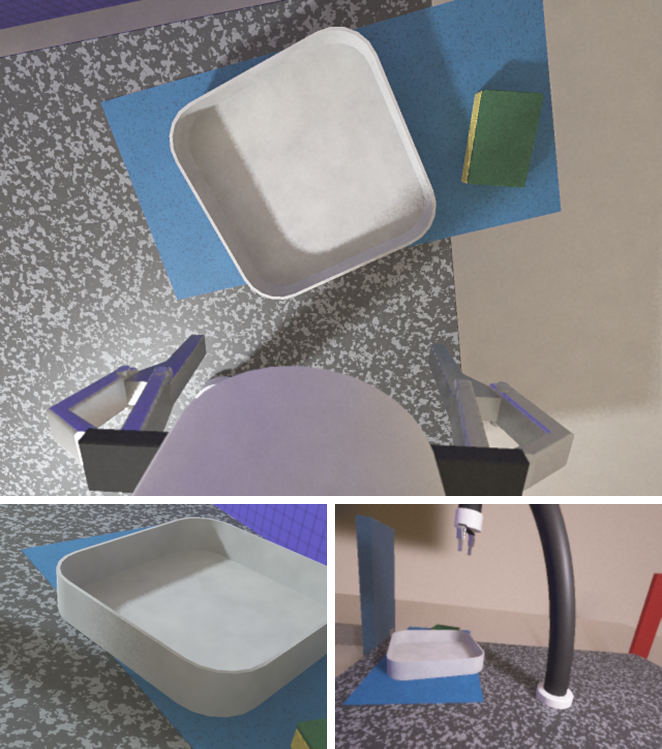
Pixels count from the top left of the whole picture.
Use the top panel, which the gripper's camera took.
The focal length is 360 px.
The distance of the sponge at (502, 137) from the tray at (305, 164) is about 9.8 inches.
The front-to-back separation from the tray at (305, 164) back to the point at (297, 349) is 3.1 inches.
Along the camera's viewing axis, the sponge at (502, 137) is 17.1 inches out.
Judging by eye, the point at (440, 32) is 17.0 inches from the camera.
Between the point at (503, 304) and the point at (482, 34), the greater distance from the camera belongs to the point at (503, 304).
